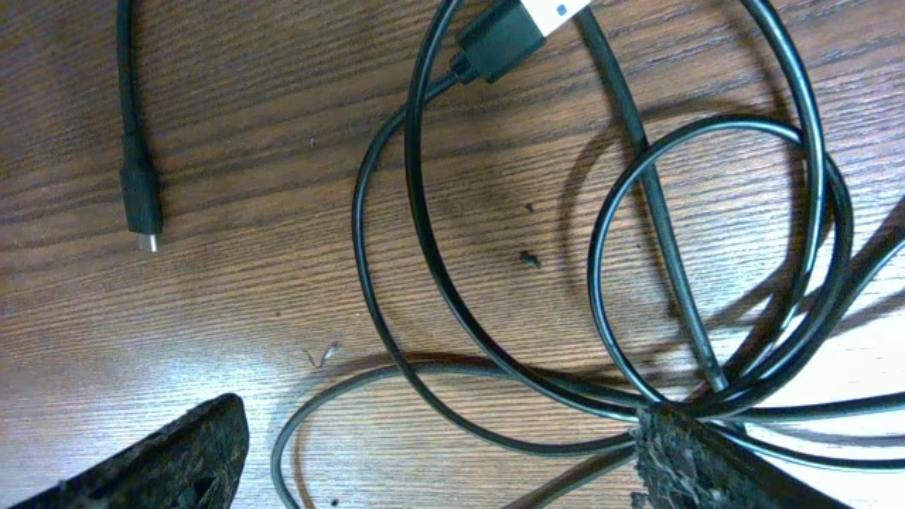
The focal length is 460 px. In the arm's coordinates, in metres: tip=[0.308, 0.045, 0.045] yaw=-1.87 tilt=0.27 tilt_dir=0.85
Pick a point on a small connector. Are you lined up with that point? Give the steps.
Small connector: at (504, 36)
Going straight down, the gripper lands at: (485, 325)
Error right in the image: about 0.002 m
Error up in the image: about 0.079 m
Image right, in the arm's axes = (cos(yaw), sin(yaw)) = (cos(-1.87), sin(-1.87)) = (-0.295, -0.956)
Image up, in the arm's axes = (-sin(yaw), cos(yaw)) = (0.956, -0.295)
Move = error right * image right + error up * image up = 0.002 * (-0.295, -0.956) + 0.079 * (0.956, -0.295) = (0.075, -0.025) m
Target = tip + move = (0.308, 0.045) + (0.075, -0.025) = (0.383, 0.020) m
Length of the move = sqrt(0.075^2 + (-0.025)^2) = 0.079 m
Lined up (within 0.02 m)? 0.079 >= 0.02, so no
